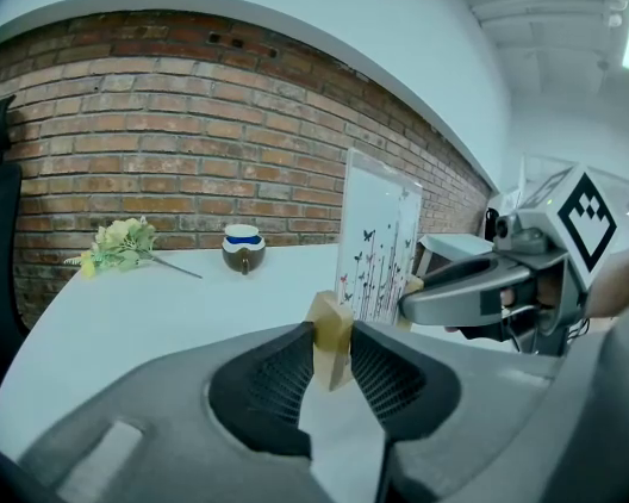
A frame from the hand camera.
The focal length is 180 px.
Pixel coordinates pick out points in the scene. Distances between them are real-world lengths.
How far apart, point to point, are point (262, 160) and point (282, 171)? Roughly is fine.
roughly 8cm
What's the distance between point (380, 227) and point (408, 366)? Roughly is fine.
roughly 8cm
Where along the depth axis is point (207, 219), counting from the camera? Roughly is fine.
roughly 54cm
what depth is point (282, 171) at
Roughly is fine.
roughly 58cm
between point (262, 160) and point (380, 227) which is further from camera
point (262, 160)
